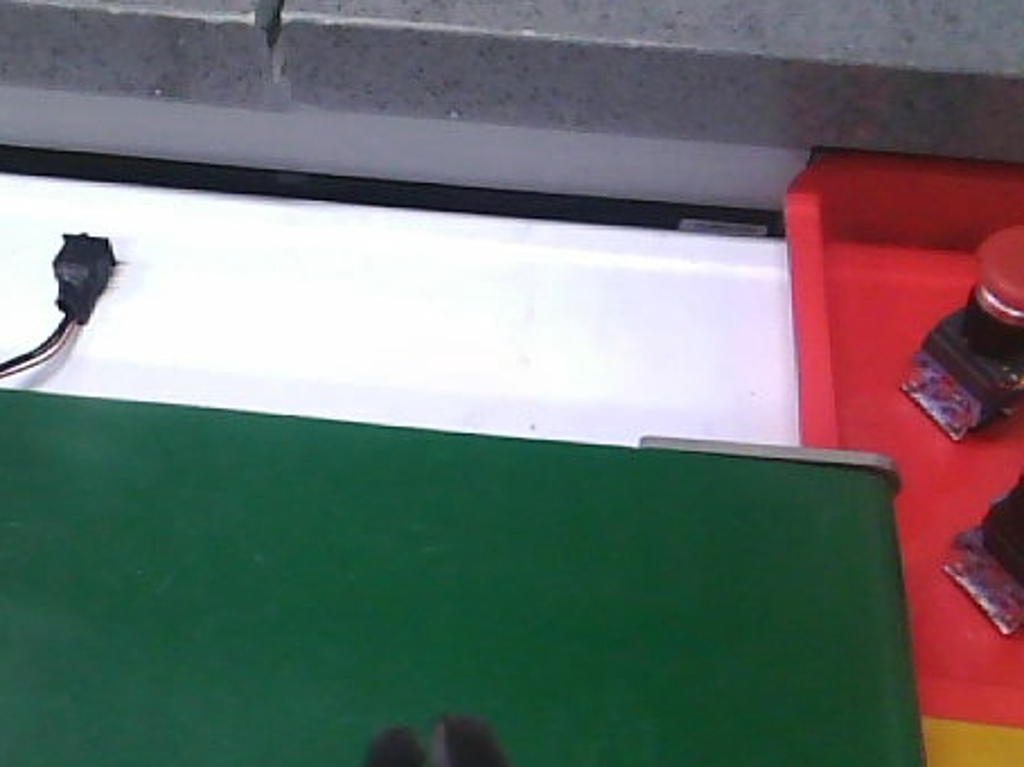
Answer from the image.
<question>How long is the small black connector near column 82, row 265 in reality (centimeters)? Answer in a sentence.</question>
<answer>The actual length of the small black connector near column 82, row 265 is close to 3.6 cm.</answer>
<question>What's the range from the camera to the small black connector near column 82, row 265 (centimeters)? Answer in a sentence.</question>
<answer>The camera sees the small black connector near column 82, row 265 at a depth of 46.9 cm.</answer>
